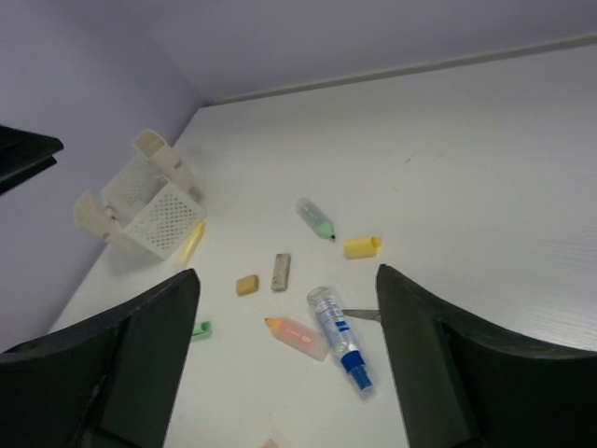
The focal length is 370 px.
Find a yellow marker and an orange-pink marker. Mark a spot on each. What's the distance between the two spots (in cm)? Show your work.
Yellow marker: pixel (361, 247), depth ≈ 46.2 cm
Orange-pink marker: pixel (299, 336), depth ≈ 44.5 cm
Offset across the image ≈ 13.1 cm
Depth offset = 46.2 − 44.5 = 1.7 cm
Total distance = √(offset across the image² + depth offset²) = √(13.1² + 1.7²) = 13.2 cm
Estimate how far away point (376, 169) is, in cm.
54.3
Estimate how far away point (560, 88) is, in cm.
46.1
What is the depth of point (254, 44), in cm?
77.5
